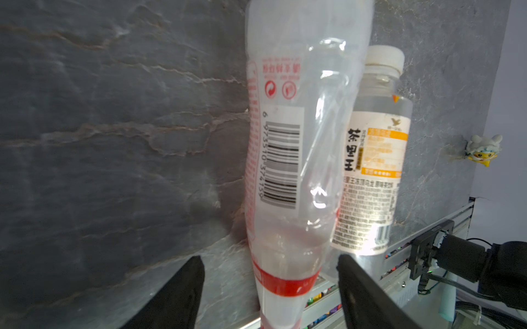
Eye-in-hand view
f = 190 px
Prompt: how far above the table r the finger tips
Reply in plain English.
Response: To bring its tips level with the table, the hand must descend 4.1 centimetres.

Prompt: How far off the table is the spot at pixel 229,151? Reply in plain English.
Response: Measured up from the table, the spot at pixel 229,151 is at 0.0 centimetres.

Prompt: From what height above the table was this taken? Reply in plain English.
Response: The camera is 11.2 centimetres above the table.

